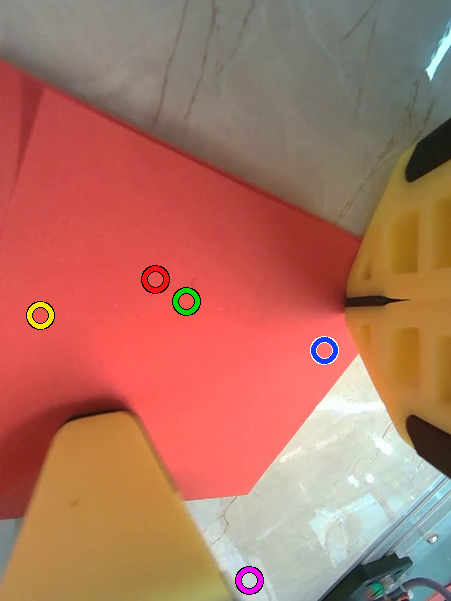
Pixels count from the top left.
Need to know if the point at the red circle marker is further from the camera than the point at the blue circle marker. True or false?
False
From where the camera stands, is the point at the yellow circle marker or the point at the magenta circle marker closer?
point at the yellow circle marker
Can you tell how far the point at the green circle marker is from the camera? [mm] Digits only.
70
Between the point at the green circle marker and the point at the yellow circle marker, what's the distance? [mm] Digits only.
25
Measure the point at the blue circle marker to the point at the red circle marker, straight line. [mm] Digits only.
52
